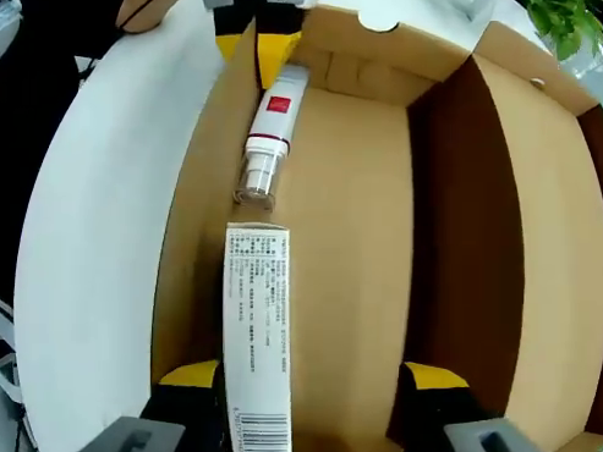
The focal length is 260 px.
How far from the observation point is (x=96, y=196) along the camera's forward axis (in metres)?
0.17

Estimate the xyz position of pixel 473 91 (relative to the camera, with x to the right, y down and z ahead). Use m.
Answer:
(0.124, -0.102, 0.138)

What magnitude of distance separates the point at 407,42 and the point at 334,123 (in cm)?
9.5

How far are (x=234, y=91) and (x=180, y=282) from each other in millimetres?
103

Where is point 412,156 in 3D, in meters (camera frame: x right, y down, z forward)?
(0.095, -0.061, 0.203)

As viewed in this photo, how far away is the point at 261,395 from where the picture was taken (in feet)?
0.29

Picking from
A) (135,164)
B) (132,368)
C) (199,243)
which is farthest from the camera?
(135,164)

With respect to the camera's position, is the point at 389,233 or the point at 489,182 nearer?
the point at 489,182

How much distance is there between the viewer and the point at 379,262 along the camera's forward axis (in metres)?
0.18

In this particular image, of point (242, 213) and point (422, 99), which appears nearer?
point (242, 213)

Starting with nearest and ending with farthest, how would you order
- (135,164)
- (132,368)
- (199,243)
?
(199,243) < (132,368) < (135,164)

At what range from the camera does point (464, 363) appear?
11.7 centimetres

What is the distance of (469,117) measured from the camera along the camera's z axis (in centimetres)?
14.7

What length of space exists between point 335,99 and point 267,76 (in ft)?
0.25

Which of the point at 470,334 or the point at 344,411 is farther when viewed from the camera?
the point at 344,411

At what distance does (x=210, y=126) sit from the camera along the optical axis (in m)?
0.11

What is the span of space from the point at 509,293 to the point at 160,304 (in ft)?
0.52

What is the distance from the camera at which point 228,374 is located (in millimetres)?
90

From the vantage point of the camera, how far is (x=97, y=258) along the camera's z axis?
0.16 metres

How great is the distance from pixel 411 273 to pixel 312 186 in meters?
0.10

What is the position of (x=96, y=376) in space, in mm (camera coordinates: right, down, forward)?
(-170, 118, 133)

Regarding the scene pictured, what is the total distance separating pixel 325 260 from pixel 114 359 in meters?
0.18

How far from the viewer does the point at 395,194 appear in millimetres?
192
